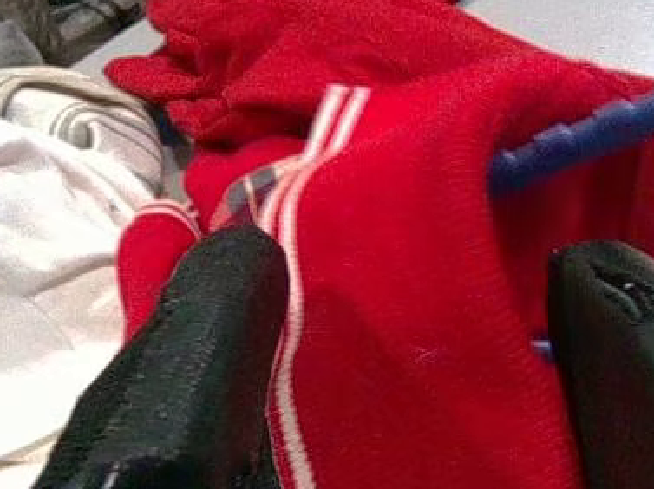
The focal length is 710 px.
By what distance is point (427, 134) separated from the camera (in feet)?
0.350

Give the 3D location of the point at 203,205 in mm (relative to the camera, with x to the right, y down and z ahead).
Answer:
(-53, -17, 310)

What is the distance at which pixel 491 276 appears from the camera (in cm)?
9.3

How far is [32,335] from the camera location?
24.4 cm

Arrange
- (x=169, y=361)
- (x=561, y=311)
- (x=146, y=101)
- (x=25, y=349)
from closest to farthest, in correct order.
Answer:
(x=169, y=361), (x=561, y=311), (x=25, y=349), (x=146, y=101)

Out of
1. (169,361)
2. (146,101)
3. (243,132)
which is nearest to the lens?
(169,361)

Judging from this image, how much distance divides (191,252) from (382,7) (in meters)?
0.266

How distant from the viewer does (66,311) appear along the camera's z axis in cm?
24.7

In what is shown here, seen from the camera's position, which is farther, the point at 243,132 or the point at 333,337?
the point at 243,132

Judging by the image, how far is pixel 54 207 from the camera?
0.882 ft

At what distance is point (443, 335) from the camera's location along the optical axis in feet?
0.313

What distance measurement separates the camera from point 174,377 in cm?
6.5

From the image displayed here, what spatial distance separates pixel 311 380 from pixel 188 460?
47 millimetres

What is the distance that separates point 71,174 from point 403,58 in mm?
146

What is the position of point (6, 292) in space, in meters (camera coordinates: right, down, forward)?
(-0.111, 0.017, 0.249)

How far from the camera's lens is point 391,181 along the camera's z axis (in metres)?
0.108

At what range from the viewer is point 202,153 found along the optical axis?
0.357 metres

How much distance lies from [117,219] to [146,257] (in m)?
0.031

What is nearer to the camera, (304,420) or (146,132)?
(304,420)

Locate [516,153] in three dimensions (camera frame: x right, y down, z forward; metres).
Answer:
(0.030, -0.014, 0.109)

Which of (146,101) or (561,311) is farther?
(146,101)

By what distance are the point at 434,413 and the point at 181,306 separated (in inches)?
1.52
